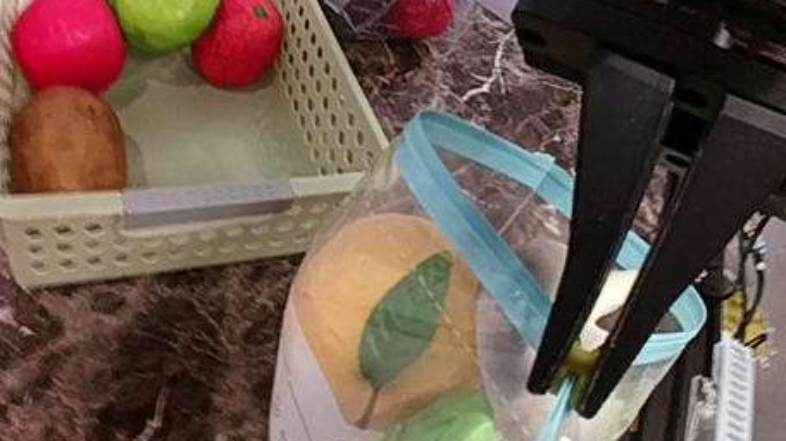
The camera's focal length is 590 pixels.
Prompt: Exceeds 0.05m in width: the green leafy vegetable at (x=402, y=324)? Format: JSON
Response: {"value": false}

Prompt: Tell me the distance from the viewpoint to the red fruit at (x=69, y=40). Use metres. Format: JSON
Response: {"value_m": 0.272}

